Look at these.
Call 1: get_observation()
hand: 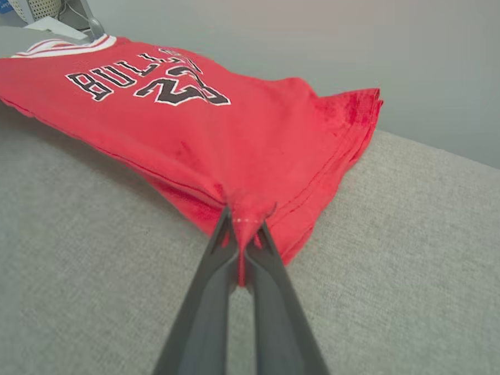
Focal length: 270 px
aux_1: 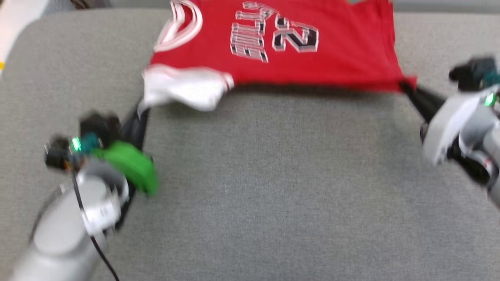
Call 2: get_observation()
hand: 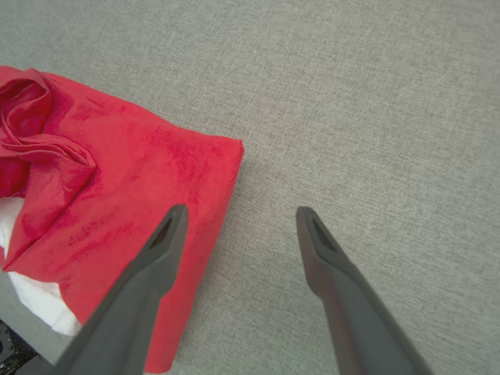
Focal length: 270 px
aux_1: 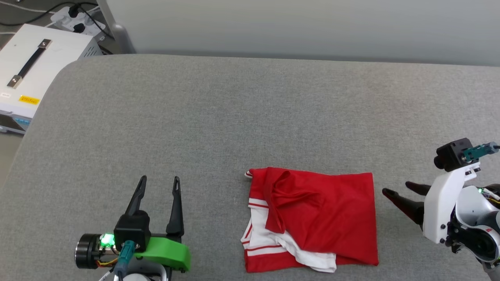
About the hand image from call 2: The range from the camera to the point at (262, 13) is 8.3 in.
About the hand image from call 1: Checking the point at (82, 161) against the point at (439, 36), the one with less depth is the point at (82, 161).
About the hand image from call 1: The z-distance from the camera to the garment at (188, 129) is 8.7 in.
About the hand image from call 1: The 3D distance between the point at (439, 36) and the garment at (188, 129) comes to 13.2 in.
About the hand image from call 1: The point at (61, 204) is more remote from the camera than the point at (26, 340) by 2.1 in.
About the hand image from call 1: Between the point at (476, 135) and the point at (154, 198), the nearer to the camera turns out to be the point at (154, 198).
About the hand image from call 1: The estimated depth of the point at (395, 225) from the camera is 8.4 in.
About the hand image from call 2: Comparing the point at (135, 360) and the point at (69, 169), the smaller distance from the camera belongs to the point at (135, 360).
